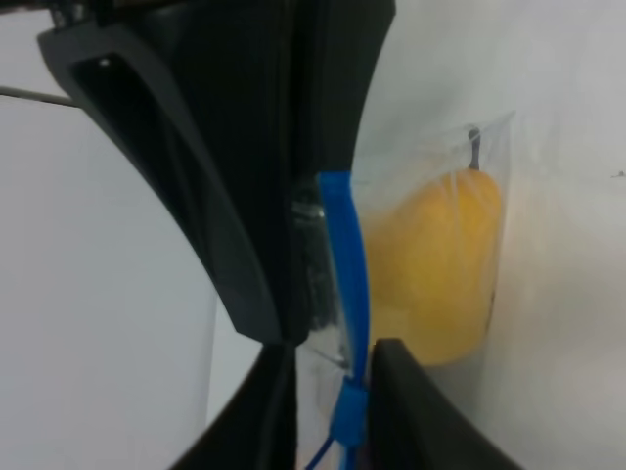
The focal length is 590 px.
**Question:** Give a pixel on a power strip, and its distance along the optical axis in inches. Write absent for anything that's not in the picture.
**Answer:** absent

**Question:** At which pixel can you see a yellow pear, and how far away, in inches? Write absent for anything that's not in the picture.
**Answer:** (440, 265), 9.8 inches

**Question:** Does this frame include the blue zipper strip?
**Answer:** yes

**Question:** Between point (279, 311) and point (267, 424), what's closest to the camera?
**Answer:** point (267, 424)

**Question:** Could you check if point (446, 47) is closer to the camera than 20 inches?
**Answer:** yes

